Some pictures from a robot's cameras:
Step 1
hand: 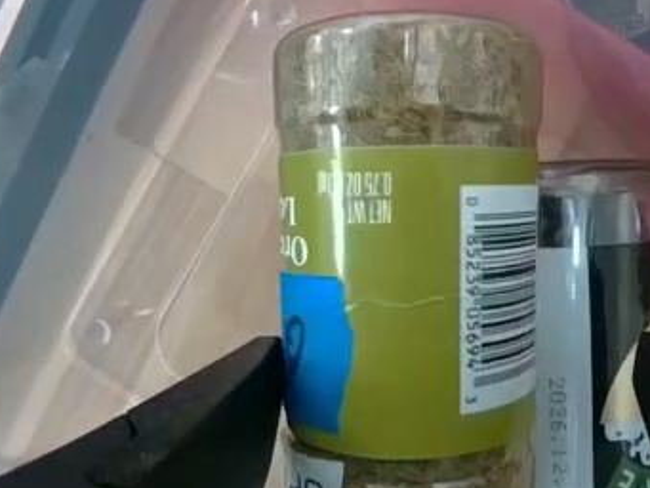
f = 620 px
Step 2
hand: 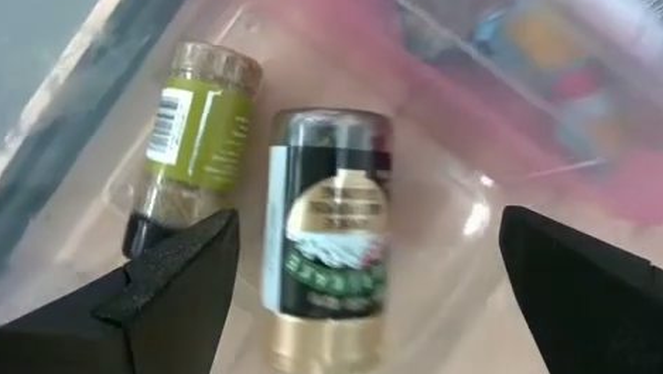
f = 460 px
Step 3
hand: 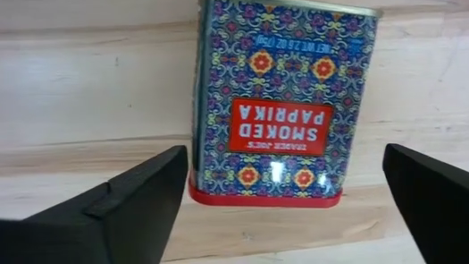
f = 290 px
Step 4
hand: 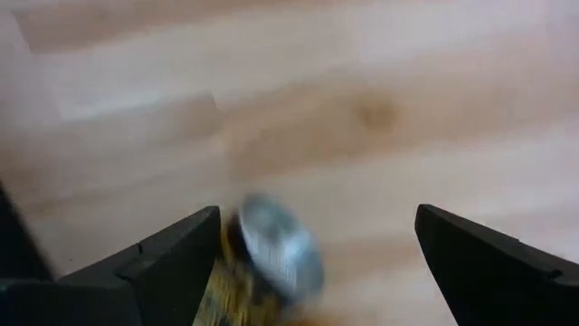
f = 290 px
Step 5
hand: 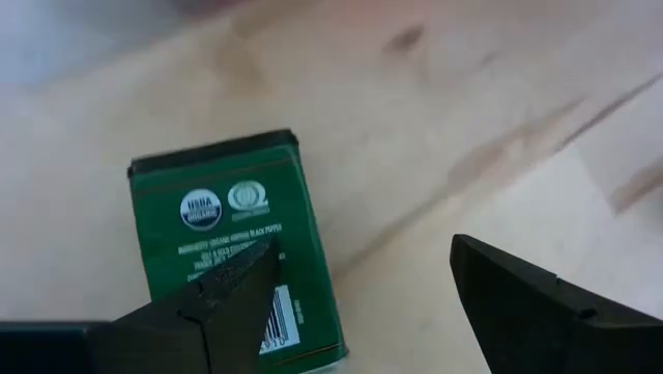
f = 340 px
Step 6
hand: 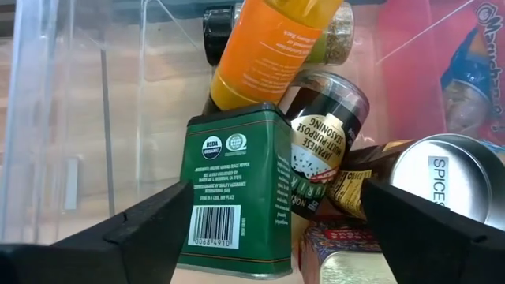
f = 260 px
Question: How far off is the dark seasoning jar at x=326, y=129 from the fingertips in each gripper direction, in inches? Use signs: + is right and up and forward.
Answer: 1.2, 0.5, 1.7

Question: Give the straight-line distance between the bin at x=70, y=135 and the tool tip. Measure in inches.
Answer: 7.2

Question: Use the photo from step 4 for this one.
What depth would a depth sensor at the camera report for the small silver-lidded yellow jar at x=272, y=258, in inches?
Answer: 5.3

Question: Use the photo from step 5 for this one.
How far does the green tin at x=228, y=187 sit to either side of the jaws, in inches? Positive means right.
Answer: -1.7

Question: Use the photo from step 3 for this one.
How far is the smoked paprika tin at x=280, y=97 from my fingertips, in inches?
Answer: 0.9

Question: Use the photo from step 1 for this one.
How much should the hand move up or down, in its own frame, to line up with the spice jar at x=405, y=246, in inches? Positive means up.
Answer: 1.0

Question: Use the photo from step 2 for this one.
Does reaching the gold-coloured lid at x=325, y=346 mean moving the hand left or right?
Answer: left

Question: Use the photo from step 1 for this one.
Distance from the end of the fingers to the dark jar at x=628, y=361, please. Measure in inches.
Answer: 1.2

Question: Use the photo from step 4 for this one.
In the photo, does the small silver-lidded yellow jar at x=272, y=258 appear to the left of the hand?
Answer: Yes.

